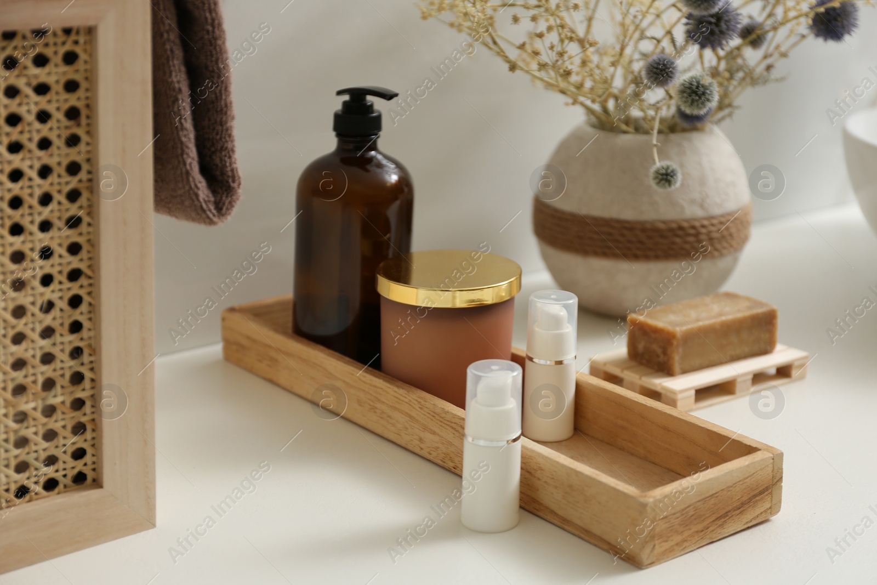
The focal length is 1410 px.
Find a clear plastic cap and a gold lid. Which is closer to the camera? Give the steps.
Clear plastic cap: pixel (493, 400), depth ≈ 78.1 cm
Gold lid: pixel (449, 278), depth ≈ 89.3 cm
Compare the depths: 78.1 < 89.3
Closer to the camera: clear plastic cap
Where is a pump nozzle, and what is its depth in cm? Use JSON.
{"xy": [359, 111], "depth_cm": 94.1}
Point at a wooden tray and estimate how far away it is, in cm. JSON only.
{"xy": [573, 481], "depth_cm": 79.1}
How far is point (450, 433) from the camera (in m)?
0.858
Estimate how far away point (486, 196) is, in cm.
121.7
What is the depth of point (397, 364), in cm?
90.7
